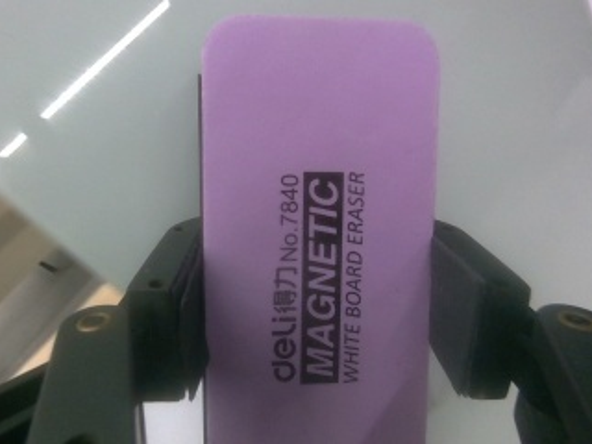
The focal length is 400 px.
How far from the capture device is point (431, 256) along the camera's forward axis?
3.46 inches

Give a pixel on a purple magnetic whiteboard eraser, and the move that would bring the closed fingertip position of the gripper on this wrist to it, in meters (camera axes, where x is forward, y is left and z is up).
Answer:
[320, 230], offset (-0.030, -0.002, 0.006)

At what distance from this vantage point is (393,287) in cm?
8.7

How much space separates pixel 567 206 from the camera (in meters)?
0.190

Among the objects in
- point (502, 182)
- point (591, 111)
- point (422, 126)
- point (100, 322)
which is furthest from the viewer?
point (591, 111)

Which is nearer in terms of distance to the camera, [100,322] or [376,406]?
[100,322]

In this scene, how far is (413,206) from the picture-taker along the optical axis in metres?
0.086

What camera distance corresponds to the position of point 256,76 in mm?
80

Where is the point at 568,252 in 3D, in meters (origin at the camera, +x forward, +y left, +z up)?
(0.194, -0.127, -0.014)

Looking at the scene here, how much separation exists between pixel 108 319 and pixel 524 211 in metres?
0.170

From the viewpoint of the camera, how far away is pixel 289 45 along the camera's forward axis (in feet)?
0.262

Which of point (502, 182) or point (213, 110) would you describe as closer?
point (213, 110)

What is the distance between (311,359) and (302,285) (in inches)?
0.63

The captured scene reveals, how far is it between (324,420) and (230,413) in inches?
0.80

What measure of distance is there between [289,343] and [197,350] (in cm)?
1.9

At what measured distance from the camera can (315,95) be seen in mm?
81

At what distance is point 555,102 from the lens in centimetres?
18.0

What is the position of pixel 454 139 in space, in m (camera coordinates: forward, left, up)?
(0.154, -0.059, 0.031)
